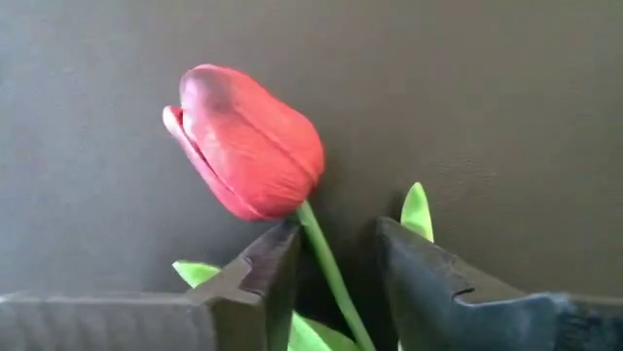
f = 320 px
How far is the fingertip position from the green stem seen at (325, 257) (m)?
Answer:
0.016 m away.
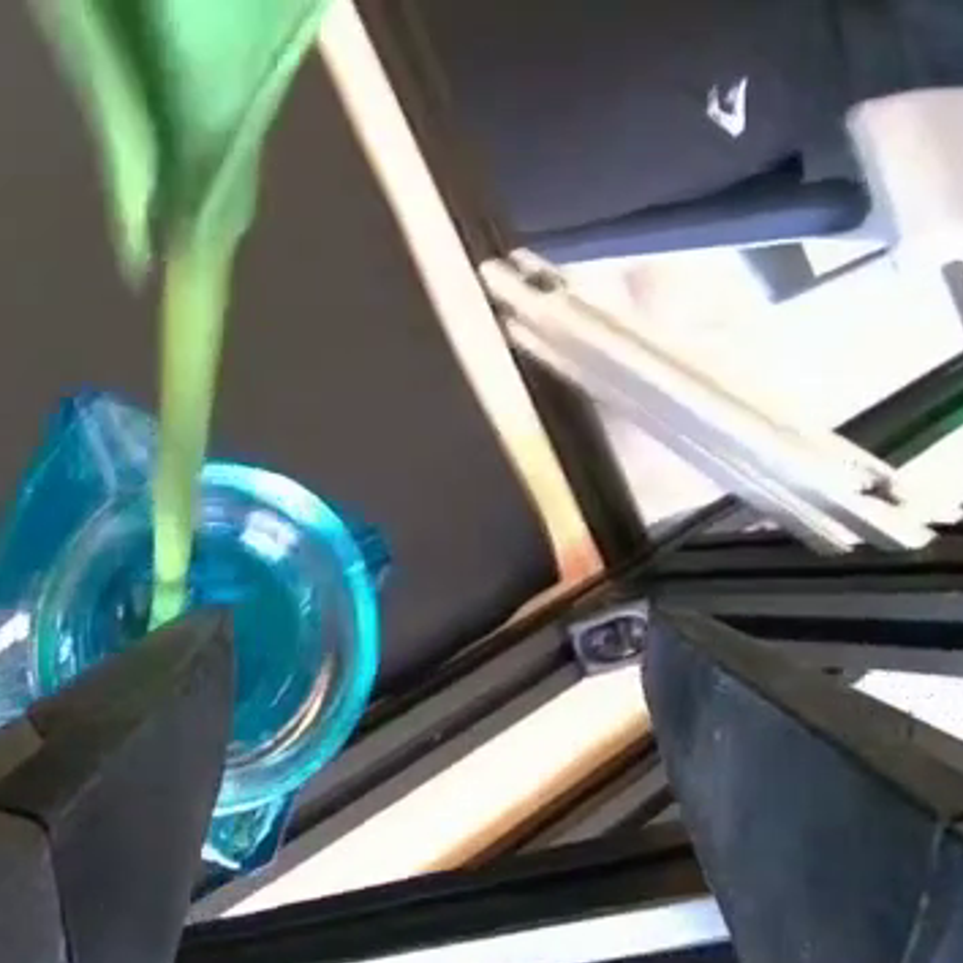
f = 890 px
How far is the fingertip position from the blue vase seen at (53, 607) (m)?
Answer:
0.065 m away.
